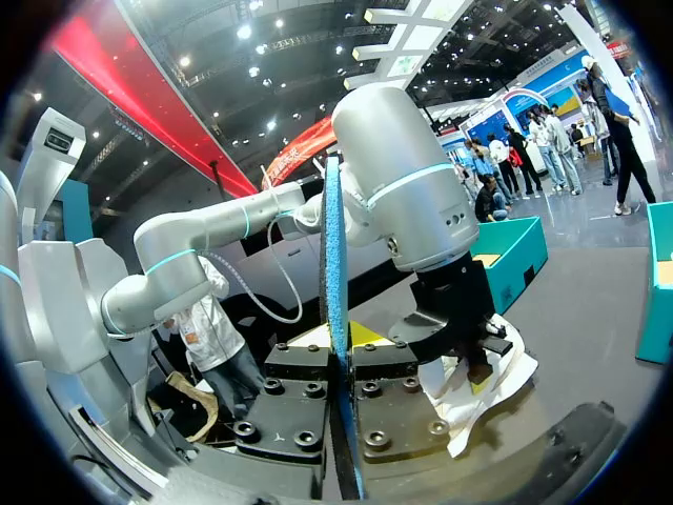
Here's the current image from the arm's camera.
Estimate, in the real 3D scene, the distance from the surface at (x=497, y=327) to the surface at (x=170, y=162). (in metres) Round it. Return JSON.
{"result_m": 7.5}

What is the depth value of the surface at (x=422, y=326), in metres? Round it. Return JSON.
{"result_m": 0.2}

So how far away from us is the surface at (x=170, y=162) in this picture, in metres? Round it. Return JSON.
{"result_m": 4.9}

